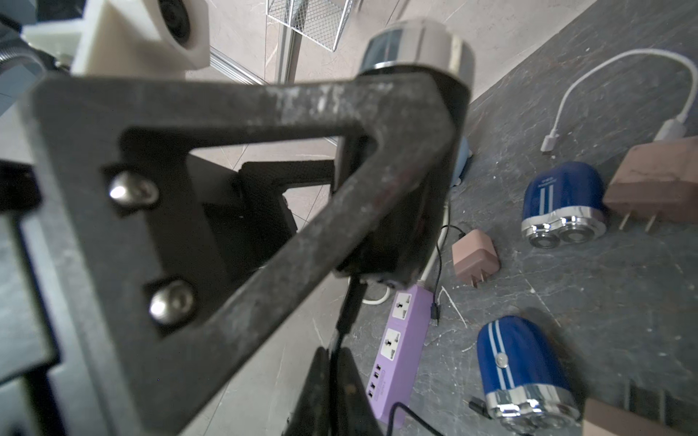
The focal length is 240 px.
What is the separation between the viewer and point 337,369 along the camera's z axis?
0.267 feet

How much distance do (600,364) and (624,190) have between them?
114 mm

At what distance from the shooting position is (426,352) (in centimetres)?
30.5

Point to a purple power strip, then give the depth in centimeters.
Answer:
(404, 339), 30.8 centimeters

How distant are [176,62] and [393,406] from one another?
13.82 inches

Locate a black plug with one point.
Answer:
[350, 306]

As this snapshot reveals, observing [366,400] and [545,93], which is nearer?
[366,400]

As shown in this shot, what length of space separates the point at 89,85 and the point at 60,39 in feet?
0.198

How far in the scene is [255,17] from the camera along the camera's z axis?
56.3 centimetres

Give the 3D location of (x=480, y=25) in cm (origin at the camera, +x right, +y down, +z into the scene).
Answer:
(23.9, -29.7, 40.3)

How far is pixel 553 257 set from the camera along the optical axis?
0.221m

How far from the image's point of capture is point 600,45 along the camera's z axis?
0.913 ft

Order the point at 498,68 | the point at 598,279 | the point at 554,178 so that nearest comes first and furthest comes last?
1. the point at 598,279
2. the point at 554,178
3. the point at 498,68

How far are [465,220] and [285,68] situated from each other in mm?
561

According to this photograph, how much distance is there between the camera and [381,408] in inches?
11.24

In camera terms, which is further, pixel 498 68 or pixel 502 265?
pixel 498 68

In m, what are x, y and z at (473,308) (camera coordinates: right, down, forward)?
(0.153, 0.094, 0.272)

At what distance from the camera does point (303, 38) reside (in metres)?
0.581

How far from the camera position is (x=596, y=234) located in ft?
0.622
